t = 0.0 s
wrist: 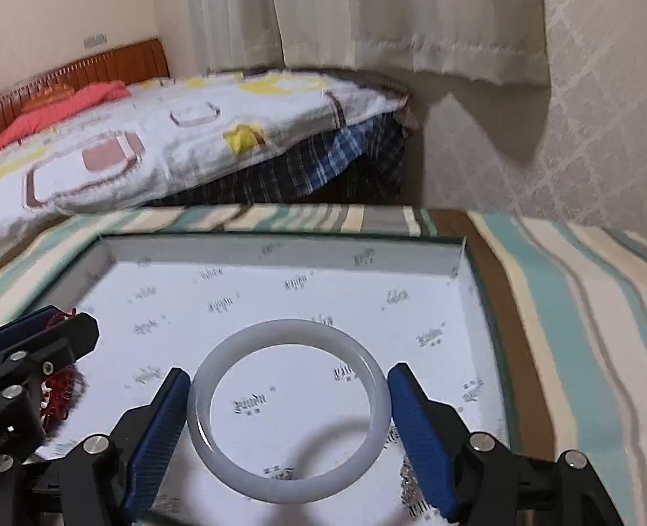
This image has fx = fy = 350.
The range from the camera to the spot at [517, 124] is 65.8 cm.
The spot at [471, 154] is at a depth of 79.2 cm.
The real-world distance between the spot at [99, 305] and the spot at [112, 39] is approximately 268.2 cm.
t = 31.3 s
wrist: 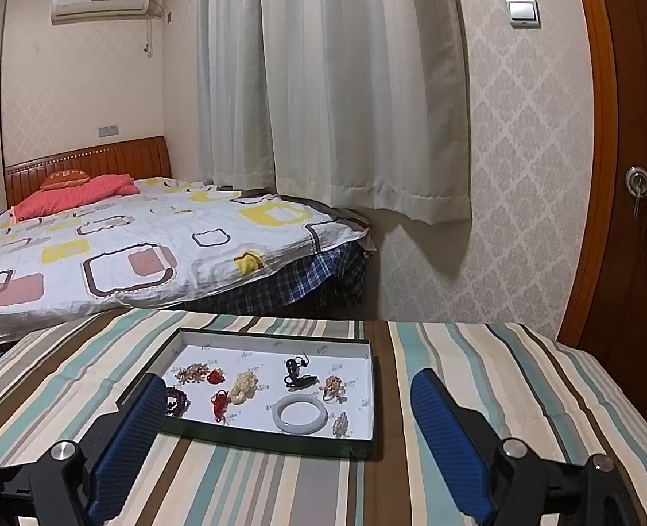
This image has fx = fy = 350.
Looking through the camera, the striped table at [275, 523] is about 27.7 cm away.
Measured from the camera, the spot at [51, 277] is 73.5 cm away.
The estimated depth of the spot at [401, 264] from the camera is 119.0 cm.
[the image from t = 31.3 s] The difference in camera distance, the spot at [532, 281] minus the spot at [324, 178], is -35.0 cm.
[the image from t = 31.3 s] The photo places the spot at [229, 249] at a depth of 101.4 cm.
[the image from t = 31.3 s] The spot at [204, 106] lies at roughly 175.3 cm from the camera.
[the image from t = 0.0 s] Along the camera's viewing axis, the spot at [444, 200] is 93.5 cm out.
